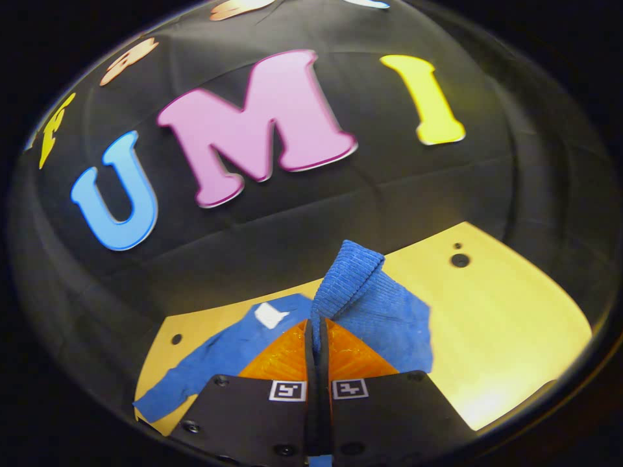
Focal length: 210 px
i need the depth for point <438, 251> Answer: Approximately 19.3in
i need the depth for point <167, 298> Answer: Approximately 23.8in
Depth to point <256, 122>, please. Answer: Approximately 15.2in
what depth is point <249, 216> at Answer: Approximately 19.4in
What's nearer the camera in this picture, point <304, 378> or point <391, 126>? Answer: Point <304, 378>
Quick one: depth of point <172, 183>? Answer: Approximately 16.8in
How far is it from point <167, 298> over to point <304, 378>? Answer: Approximately 30.9in
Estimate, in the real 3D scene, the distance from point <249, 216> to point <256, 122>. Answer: Approximately 10.1in
